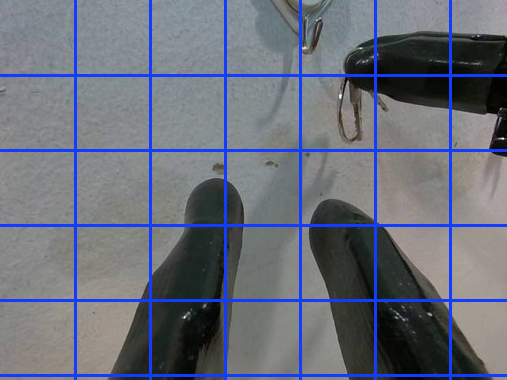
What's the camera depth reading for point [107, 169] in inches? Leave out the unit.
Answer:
6.7
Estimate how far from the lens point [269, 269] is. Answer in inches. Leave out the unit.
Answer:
9.6
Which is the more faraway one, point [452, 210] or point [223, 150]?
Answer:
point [452, 210]
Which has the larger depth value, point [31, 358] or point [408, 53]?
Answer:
point [31, 358]
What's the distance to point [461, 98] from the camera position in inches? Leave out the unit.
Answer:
5.6
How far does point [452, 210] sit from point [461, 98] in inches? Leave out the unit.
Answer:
8.1
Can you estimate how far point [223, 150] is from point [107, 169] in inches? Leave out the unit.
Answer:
2.6
